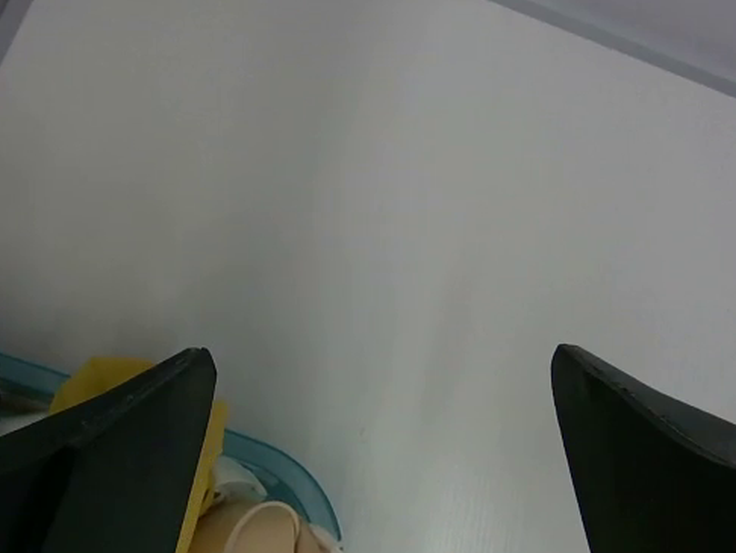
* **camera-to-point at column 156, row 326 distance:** 44.2cm
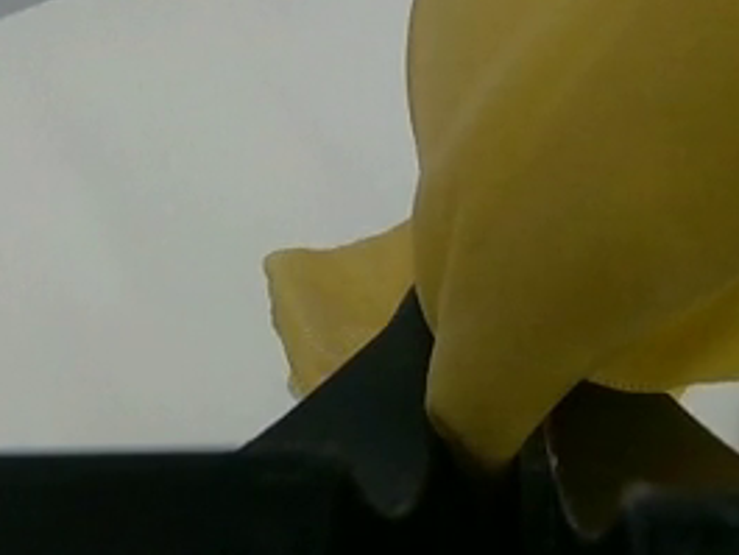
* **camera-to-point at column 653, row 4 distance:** 7.0cm
